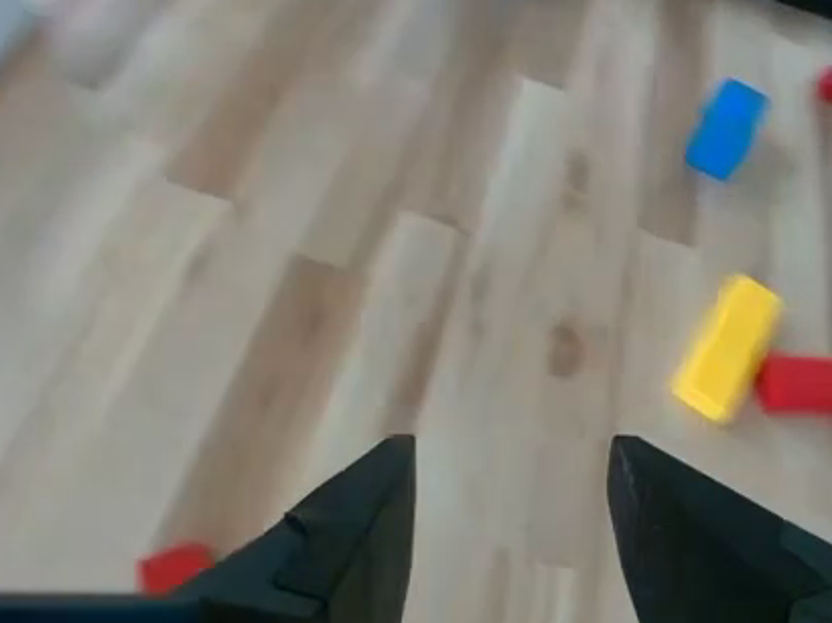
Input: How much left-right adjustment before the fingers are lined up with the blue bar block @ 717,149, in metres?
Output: right by 0.155 metres
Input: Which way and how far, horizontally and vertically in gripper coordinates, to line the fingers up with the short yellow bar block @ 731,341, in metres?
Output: right by 0.136 metres; down by 0.060 metres
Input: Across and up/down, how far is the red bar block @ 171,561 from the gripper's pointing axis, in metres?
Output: left by 0.123 metres; down by 0.105 metres
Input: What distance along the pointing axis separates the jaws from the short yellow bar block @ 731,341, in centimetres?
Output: 24.3 centimetres
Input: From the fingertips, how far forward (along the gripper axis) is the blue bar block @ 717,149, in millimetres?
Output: 352 millimetres
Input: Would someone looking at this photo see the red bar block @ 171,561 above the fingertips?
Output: no
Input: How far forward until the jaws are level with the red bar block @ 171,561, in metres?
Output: 0.113 metres
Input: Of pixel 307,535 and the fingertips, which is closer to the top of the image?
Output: the fingertips
